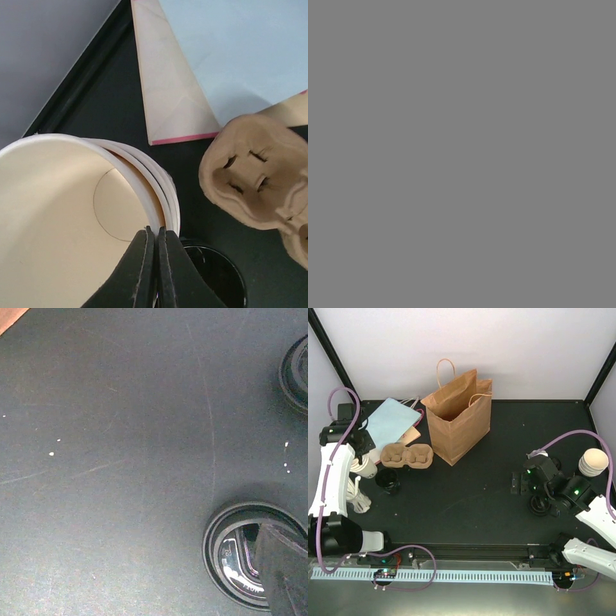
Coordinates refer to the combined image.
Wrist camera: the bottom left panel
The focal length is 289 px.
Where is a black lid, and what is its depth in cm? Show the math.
Pixel: (235, 554)
Edges: (222, 592), (274, 504)
Size in pixels = √((274 − 222)² + (592 − 504)²) = 102 px
True size ≈ 8.6 cm
Distance = focal length × true size ÷ size in pixels = 289 × 8.6 ÷ 102 = 24.4 cm
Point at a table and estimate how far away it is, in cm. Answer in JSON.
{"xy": [103, 410], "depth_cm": 32.7}
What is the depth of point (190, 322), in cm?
33.3
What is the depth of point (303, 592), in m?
0.071
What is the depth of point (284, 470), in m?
0.279
